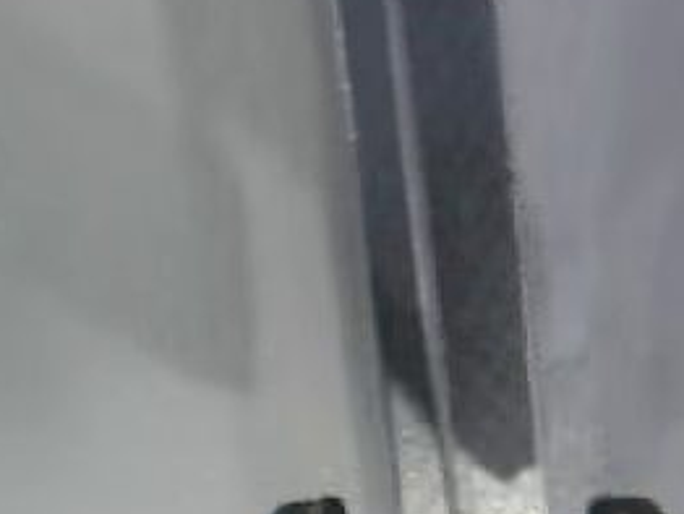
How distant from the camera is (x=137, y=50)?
0.505ft

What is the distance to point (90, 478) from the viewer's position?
164mm

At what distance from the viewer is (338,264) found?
0.540ft

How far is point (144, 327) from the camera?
0.532 feet

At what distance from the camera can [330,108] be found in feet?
0.522

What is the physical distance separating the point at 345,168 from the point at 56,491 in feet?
0.177

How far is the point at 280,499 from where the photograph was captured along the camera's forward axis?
17.1 cm

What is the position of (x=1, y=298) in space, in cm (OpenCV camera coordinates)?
(-4.0, 0.5, 15.7)

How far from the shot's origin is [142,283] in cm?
16.1

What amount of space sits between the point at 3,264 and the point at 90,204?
0.012 m

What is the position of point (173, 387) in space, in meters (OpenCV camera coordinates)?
(-0.021, 0.016, 0.164)

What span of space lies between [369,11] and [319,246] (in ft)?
0.099

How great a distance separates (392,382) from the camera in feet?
0.554

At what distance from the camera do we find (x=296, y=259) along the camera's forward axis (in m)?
0.164

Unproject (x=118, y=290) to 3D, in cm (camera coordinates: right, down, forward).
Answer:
(-2.7, 0.4, 16.0)

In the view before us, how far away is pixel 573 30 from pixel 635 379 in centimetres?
4.8

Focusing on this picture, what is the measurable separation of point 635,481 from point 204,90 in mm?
78
